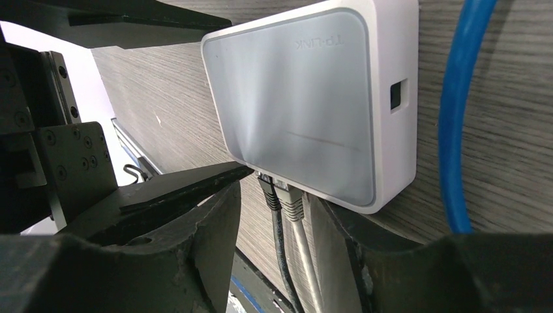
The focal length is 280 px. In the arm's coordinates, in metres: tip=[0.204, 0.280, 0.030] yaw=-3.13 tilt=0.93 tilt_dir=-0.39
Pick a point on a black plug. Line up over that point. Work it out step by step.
Black plug: pixel (266, 186)
Spot straight below the gripper: (273, 188)
Error right in the picture ≈ -0.010 m
Error up in the picture ≈ -0.005 m
Picture right, in the arm's axes = (cos(yaw), sin(yaw)) = (cos(-3.13), sin(-3.13)) = (-1.000, -0.012)
Picture up, in the arm's axes = (-sin(yaw), cos(yaw)) = (0.012, -1.000)
Move = error right × picture right + error up × picture up = -0.010 × (-1.000, -0.012) + (-0.005) × (0.012, -1.000) = (0.010, 0.005) m
New position = tip + move = (0.204, 0.280) + (0.010, 0.005) = (0.214, 0.285) m
Length of the move = √(0.010² + 0.005²) = 0.011 m
Lined up already (within 0.02 m)? 0.011 < 0.02, so yes
